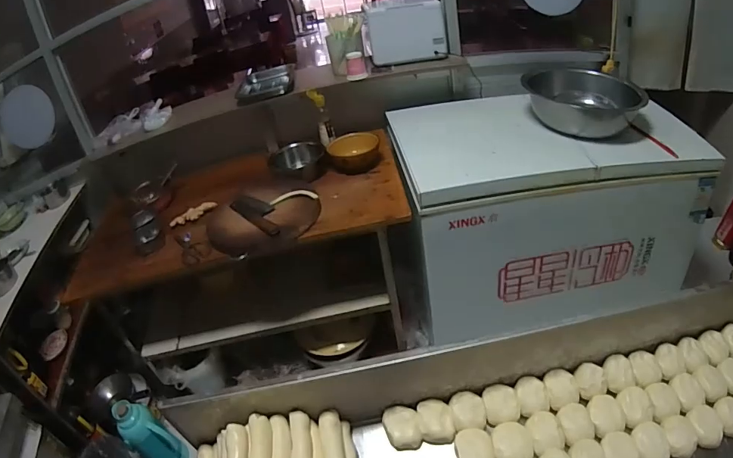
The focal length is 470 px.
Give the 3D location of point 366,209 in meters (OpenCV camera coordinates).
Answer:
(-0.001, -0.055, 1.356)

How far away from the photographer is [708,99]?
1.891 meters

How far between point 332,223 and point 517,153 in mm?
573

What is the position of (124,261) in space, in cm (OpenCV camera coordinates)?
(-83.3, 7.4, 145.0)

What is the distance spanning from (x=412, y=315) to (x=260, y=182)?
2.744ft

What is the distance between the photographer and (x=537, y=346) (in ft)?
2.280

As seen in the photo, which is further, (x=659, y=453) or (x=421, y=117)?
(x=421, y=117)

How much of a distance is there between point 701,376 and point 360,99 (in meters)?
1.382

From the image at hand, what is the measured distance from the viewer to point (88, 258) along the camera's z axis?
1554 millimetres

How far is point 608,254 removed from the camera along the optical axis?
1.454 metres

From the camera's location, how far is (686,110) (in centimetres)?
196.9

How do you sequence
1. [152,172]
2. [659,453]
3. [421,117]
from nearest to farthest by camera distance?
1. [659,453]
2. [421,117]
3. [152,172]

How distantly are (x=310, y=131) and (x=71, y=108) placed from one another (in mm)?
995

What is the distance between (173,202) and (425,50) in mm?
1044

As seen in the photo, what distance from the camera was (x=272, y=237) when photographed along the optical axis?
1290mm

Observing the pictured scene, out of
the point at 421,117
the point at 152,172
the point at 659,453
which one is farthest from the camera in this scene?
the point at 152,172

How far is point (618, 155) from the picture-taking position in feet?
4.190

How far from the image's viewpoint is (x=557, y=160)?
1277 mm

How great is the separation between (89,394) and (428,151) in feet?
5.523

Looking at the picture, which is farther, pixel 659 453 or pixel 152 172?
pixel 152 172

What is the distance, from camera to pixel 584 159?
1267mm

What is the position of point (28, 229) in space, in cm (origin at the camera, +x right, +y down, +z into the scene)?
(-137.4, -8.2, 153.7)
